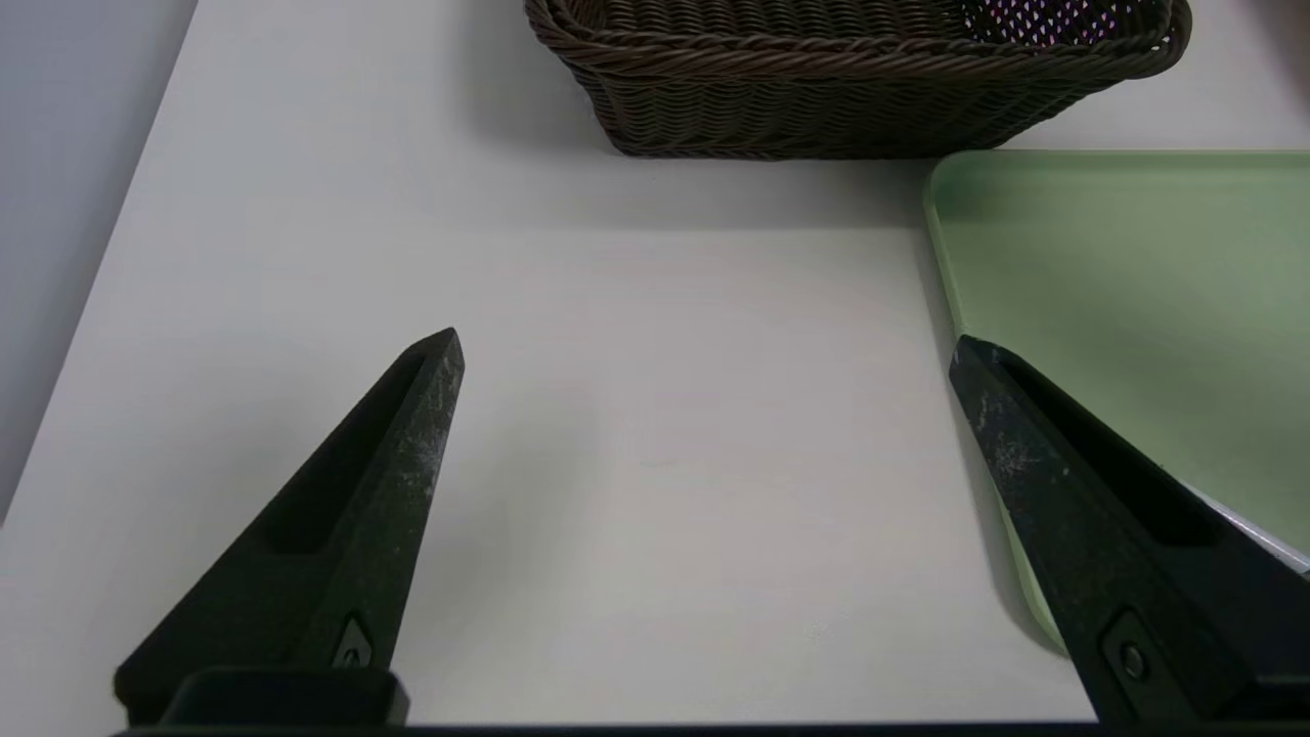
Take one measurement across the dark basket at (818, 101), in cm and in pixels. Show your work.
True size ≈ 24.4 cm
Edges: (576, 80), (1125, 80)
Apparent size = 1125 − 576 = 549 px
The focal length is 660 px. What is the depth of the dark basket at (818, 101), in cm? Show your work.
Distance from the camera = focal length × true size ÷ apparent size = 660 × 24.4 ÷ 549 = 29.3 cm
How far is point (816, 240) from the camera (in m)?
0.352
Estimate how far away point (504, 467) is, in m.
0.292
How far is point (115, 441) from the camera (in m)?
0.289
